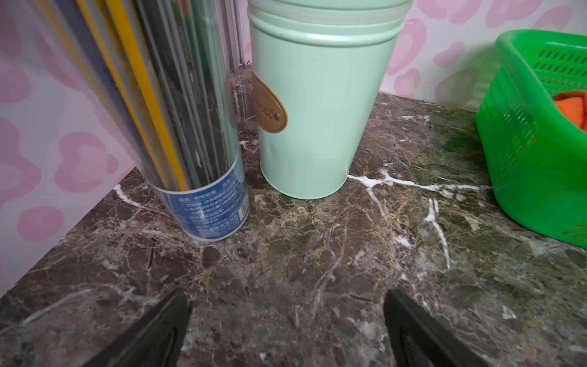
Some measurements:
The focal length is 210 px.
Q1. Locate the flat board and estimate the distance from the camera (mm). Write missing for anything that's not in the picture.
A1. missing

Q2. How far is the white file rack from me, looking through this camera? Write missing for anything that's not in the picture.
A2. missing

Q3. The mint pen cup: more than 70 millimeters from the lens or not? Write missing for anything that's not in the picture.
A3. yes

Q4. Could you estimate how far the spot at (64, 27) is from the camera?
A4. approx. 67 millimeters

Q5. camera-to-spot at (85, 155) minus camera-to-spot at (361, 313)?
A5. approx. 61 millimeters

